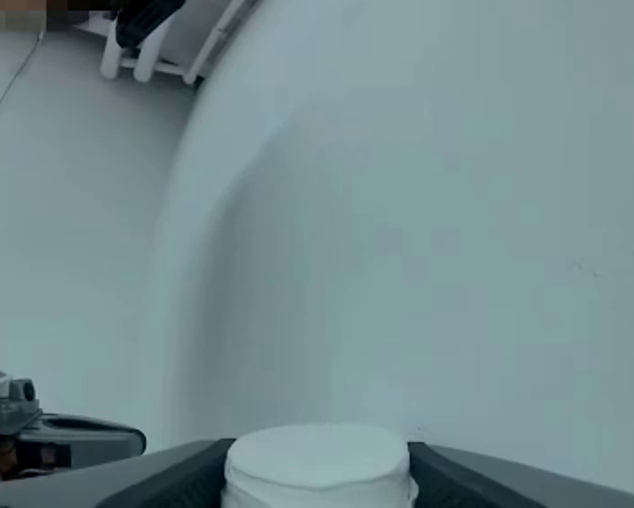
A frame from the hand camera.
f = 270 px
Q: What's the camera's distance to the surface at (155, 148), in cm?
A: Looks like 118.6 cm.
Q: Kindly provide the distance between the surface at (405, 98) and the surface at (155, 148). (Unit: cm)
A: Around 138.5 cm, point to point.
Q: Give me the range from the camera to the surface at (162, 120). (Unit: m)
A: Depth: 1.256 m.
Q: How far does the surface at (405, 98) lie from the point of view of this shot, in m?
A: 0.155 m or so.
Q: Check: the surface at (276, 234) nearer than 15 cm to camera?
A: No
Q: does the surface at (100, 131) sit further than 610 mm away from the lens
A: Yes
